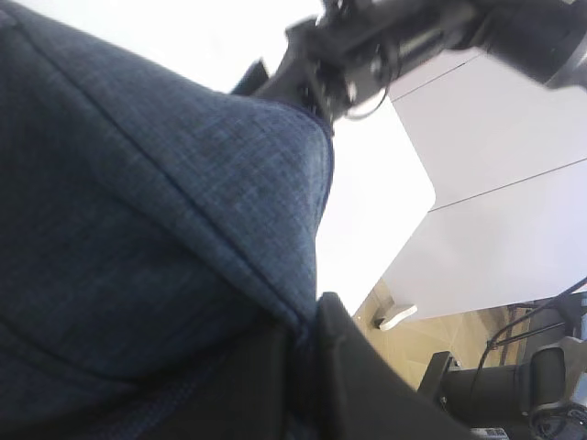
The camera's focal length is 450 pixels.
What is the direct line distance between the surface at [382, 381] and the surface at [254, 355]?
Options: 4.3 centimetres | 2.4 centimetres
2.4 centimetres
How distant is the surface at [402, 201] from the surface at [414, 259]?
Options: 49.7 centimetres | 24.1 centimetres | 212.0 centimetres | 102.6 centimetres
102.6 centimetres
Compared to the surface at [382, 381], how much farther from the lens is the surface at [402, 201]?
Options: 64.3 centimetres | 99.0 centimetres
64.3 centimetres
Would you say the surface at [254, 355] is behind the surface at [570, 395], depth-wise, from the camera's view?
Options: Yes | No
No
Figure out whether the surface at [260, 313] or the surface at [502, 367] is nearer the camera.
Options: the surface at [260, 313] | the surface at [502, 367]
the surface at [260, 313]
